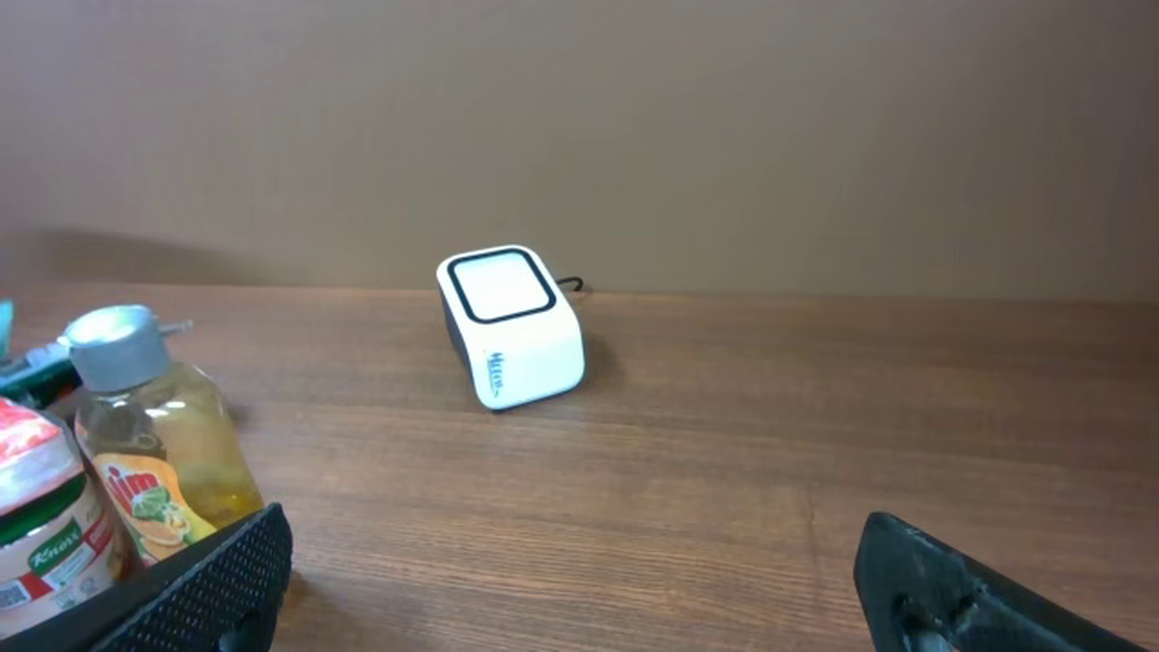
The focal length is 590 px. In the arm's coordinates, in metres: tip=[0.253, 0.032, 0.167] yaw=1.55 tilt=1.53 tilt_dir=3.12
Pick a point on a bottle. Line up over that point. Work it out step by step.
Bottle: at (154, 424)
Where the gripper would land: below the image
Gap right in the image ≈ -0.178 m
Gap up in the image ≈ 0.128 m
Image right, in the arm's axes = (cos(yaw), sin(yaw)) = (cos(1.55), sin(1.55)) = (0.021, 1.000)
Image up, in the arm's axes = (-sin(yaw), cos(yaw)) = (-1.000, 0.021)
Move = gap right * image right + gap up * image up = -0.178 * (0.021, 1.000) + 0.128 * (-1.000, 0.021) = (-0.132, -0.175) m
Target = tip + move = (0.253, 0.032) + (-0.132, -0.175) = (0.121, -0.143) m
Distance to move = sqrt((-0.132)^2 + (-0.175)^2) = 0.219 m
Lined up before the move (within 0.02 m)? 0.219 >= 0.02, so no
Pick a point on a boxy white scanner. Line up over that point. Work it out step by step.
Boxy white scanner: at (513, 325)
Where the gripper would land: below the image
Gap right in the image ≈ -0.051 m
Gap up in the image ≈ 0.325 m
Image right, in the arm's axes = (cos(yaw), sin(yaw)) = (cos(1.55), sin(1.55)) = (0.021, 1.000)
Image up, in the arm's axes = (-sin(yaw), cos(yaw)) = (-1.000, 0.021)
Move = gap right * image right + gap up * image up = -0.051 * (0.021, 1.000) + 0.325 * (-1.000, 0.021) = (-0.326, -0.044) m
Target = tip + move = (0.253, 0.032) + (-0.326, -0.044) = (-0.073, -0.012) m
Distance to move = sqrt((-0.326)^2 + (-0.044)^2) = 0.329 m
Lined up before the move (within 0.02 m)? 0.329 >= 0.02, so no
